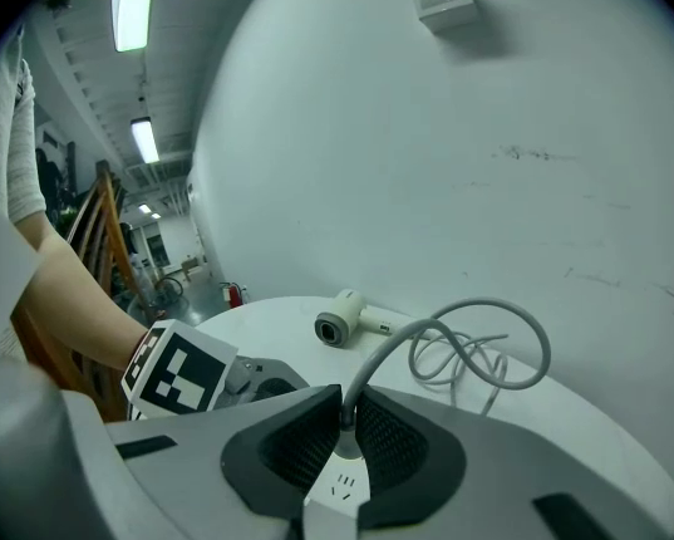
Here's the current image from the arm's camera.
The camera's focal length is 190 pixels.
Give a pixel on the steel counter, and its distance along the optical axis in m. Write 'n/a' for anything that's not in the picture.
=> n/a
Locate the hair dryer and estimate the distance from the camera (m). Write 'n/a' for anything that's not in the picture.
=> (x=347, y=320), 0.33 meters
I need to know: is the spot at pixel (x=369, y=310) nearer the camera than the spot at pixel (x=321, y=361) is?
=> no
What's the 3D distance the spot at pixel (x=212, y=309) to the spot at pixel (x=224, y=150)? Use m. Round it.
=> The distance is about 2.29 meters.
